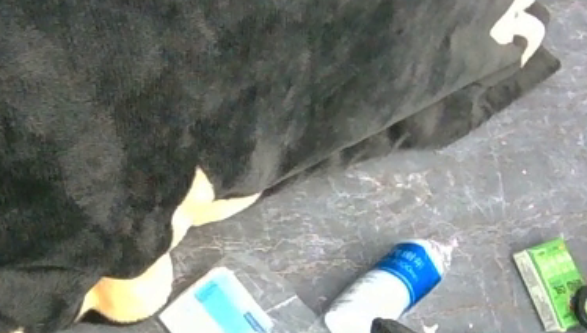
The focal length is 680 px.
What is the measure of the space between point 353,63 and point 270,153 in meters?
0.061

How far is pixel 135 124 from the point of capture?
0.864 feet

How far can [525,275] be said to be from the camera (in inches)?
19.34

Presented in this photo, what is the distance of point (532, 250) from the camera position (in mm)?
486

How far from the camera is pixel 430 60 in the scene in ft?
1.367

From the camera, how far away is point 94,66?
0.789ft

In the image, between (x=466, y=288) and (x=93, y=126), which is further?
(x=466, y=288)

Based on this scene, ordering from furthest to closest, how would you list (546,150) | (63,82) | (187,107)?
(546,150) → (187,107) → (63,82)

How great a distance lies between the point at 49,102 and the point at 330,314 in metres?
0.223

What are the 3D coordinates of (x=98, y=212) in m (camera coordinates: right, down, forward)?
(-0.078, 0.018, 0.264)

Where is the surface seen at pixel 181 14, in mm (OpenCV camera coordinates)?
(-44, -58, 266)

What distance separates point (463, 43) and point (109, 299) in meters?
0.266

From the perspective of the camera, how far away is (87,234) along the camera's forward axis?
10.27 inches

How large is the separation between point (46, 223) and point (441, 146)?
332mm

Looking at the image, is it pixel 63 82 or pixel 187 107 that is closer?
pixel 63 82

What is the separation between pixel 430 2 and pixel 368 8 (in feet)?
0.175

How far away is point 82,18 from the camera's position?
23.6cm

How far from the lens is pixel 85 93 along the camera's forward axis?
9.41 inches

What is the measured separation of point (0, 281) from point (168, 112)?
0.313 feet

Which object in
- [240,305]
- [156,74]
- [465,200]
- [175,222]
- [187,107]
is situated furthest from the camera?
[465,200]

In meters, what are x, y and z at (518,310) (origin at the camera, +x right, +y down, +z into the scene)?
(0.150, 0.099, 0.482)

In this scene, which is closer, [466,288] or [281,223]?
[281,223]

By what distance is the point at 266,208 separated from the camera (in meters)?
0.440
